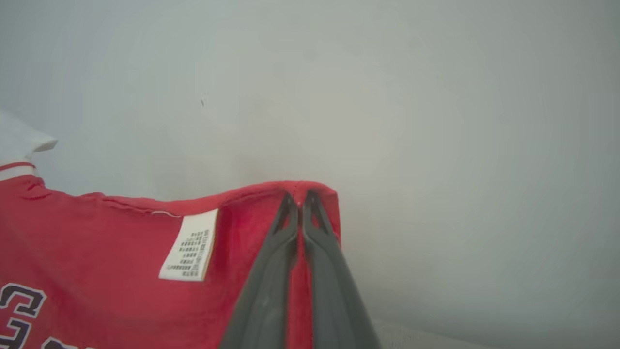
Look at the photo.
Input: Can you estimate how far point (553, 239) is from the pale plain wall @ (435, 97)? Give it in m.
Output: 0.244 m.
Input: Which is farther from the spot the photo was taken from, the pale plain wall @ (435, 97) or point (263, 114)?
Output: Point (263, 114).
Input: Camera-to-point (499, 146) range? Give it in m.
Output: 0.282 m.
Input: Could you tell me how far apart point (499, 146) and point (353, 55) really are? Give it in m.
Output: 0.212 m.
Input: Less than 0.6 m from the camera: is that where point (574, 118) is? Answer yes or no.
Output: Yes.
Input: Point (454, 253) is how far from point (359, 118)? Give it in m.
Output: 0.248 m.
